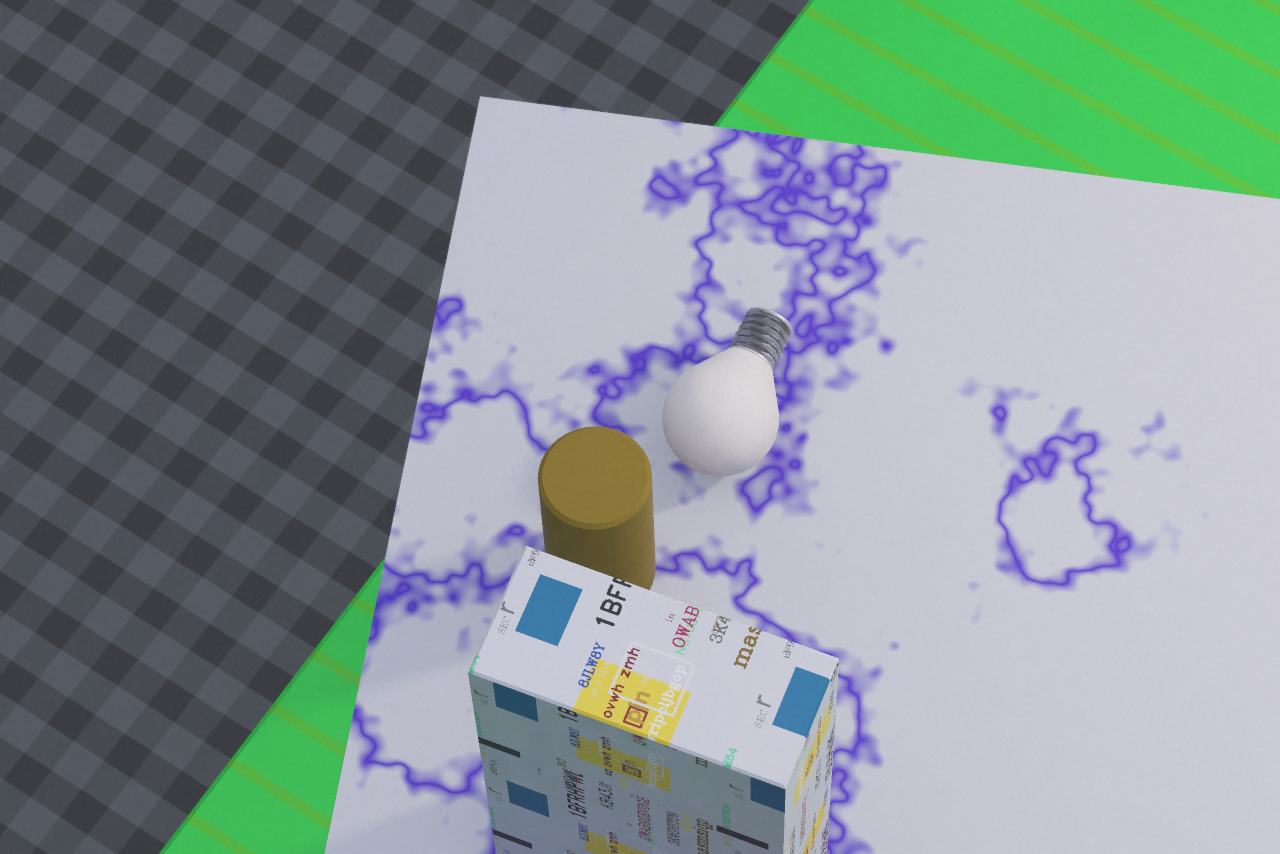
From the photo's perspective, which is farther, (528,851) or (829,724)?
(528,851)

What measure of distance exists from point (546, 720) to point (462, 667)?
0.17 metres

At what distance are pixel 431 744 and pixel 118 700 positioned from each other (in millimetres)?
957

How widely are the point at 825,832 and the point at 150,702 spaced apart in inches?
40.69

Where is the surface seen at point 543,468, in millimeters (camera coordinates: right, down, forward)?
(-30, 13, 1227)

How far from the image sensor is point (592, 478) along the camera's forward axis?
122.5 centimetres

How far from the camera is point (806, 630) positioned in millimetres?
1278

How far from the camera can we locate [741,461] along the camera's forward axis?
128.0 centimetres

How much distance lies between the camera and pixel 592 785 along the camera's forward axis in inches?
44.76

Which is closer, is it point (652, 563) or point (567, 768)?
point (567, 768)

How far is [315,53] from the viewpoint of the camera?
2373 mm

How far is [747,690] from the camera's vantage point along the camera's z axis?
109.1 cm

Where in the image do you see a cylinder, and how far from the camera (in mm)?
(599, 504), 1221 mm

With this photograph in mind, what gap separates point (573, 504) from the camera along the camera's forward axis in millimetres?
1221

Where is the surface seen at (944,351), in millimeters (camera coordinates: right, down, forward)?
(101, -25, 1321)

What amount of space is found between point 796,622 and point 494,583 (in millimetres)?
98

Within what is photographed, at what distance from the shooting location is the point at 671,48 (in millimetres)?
2369
